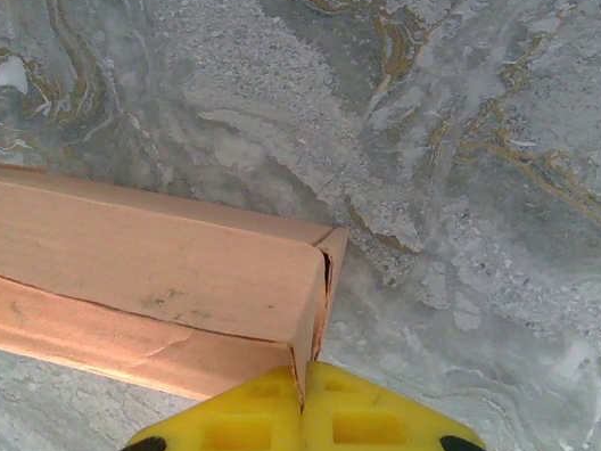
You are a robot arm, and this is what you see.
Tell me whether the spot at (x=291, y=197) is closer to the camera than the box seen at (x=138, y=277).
No.
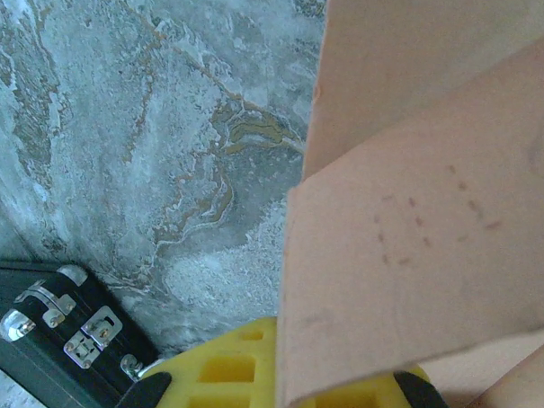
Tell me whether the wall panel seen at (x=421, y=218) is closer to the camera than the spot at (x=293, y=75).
Yes.
